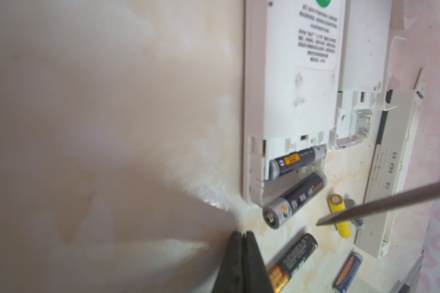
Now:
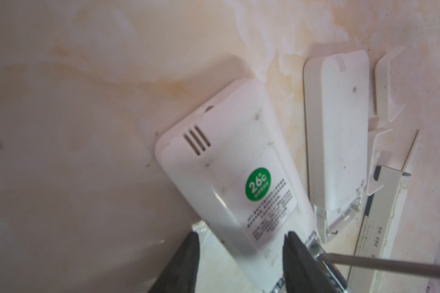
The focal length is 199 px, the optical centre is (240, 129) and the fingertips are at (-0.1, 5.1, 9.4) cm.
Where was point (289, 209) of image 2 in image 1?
[327, 65]
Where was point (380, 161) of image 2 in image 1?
[391, 84]
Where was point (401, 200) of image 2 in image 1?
[415, 123]
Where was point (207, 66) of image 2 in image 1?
out of view
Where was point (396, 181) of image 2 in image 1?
[410, 99]
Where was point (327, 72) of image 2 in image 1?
out of view
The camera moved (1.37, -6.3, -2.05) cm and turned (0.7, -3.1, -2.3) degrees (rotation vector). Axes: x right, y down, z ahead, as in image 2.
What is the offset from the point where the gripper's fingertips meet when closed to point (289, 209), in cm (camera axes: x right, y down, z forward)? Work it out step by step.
In image 1: (327, 65)
Lens distortion: small
Corrected for the turn = (327, 65) rotated by (-0.7, 3.1, 2.3) degrees = (342, 70)
Disparity in y = 70 - 209 = -139 px
Pixels from centre = 70 - 129 = -59 px
Depth = (focal length * move down - pixels from centre * move ahead) / disparity = (199 * (-6.3) - (-59) * (-2.05)) / (-139) = (-1253.7 - 120.95) / (-139) = -1374.65 / (-139) = 9.9 cm
Right of the camera ~ 2.4 cm
Down from the camera ~ 3.7 cm
Offset = (right, down, depth) - fingertips = (2.4, 3.7, 9.9) - (-0.1, 5.1, 9.4) = (2.5, -1.4, 0.5) cm
If I closed now, would that point be between the fingertips? maybe
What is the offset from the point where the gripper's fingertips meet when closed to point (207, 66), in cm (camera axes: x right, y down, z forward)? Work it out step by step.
In image 1: out of view, so can't triangulate
Depth ~ 8.7 cm
Right of the camera ~ -1.5 cm
Down from the camera ~ -2.6 cm
Offset = (right, down, depth) - fingertips = (-1.5, -2.6, 8.7) - (-0.1, 5.1, 9.4) = (-1.4, -7.7, -0.7) cm
If I closed now, would that point be between the fingertips? no
